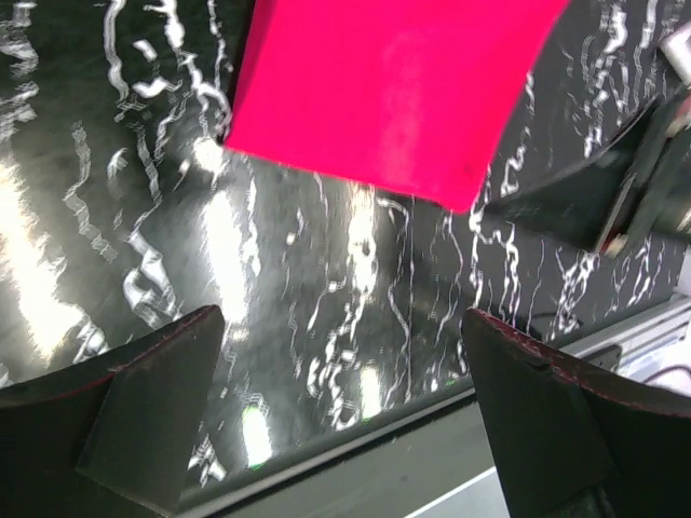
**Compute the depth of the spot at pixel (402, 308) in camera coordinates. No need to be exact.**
approximately 39 cm

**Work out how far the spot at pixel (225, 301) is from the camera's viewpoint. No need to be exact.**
approximately 31 cm

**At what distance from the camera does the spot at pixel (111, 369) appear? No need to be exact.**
approximately 9 cm

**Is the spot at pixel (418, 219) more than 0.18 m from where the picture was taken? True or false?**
true

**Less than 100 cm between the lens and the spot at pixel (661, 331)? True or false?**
true

